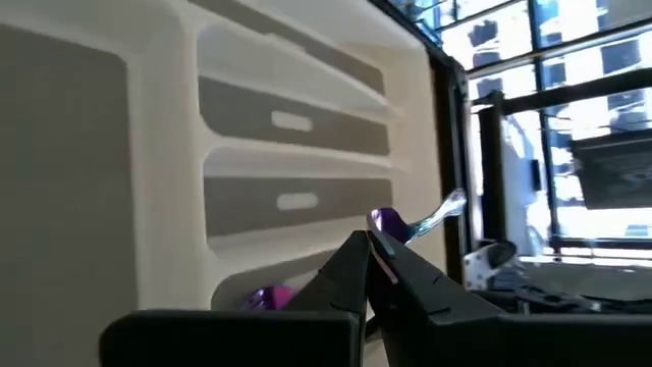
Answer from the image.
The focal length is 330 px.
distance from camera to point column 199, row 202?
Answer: 18.4cm
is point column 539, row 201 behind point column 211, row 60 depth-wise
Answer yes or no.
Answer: yes
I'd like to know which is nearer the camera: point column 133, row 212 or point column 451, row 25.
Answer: point column 133, row 212
